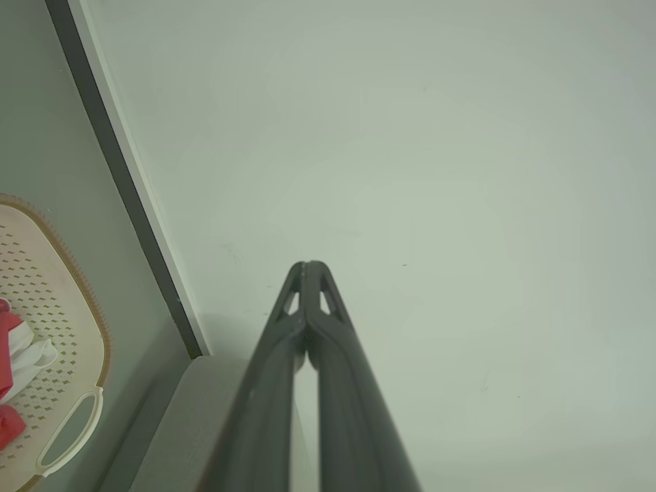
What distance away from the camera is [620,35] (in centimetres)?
51.5

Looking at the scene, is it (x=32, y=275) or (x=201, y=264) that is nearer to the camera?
(x=32, y=275)

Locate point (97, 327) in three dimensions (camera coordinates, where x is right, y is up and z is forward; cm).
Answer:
(-30.6, -10.8, 40.7)

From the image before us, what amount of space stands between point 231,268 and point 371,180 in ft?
1.18

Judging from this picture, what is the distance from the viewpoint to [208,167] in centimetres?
62.6

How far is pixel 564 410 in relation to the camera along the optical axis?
0.85 meters

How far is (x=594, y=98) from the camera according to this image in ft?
1.82

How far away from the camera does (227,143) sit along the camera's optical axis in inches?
23.86

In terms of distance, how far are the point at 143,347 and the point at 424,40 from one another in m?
0.81

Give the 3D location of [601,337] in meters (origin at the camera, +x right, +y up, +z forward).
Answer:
(0.608, -0.205, 0.751)

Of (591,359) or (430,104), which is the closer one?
(430,104)

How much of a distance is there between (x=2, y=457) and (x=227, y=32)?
0.67m

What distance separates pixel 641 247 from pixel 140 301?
102.8cm

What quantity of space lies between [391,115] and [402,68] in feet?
0.23

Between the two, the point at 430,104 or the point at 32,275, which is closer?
the point at 32,275

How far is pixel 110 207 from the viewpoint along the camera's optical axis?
64.0 centimetres

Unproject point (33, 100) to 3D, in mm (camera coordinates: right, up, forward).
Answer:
(-463, 231, 479)

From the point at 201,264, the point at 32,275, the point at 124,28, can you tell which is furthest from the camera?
the point at 201,264

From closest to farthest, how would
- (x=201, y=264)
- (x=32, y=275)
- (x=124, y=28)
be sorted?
(x=32, y=275), (x=124, y=28), (x=201, y=264)

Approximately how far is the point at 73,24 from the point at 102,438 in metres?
0.74

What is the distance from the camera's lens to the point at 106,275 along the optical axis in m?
0.62

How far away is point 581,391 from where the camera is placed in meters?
0.82

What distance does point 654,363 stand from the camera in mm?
758
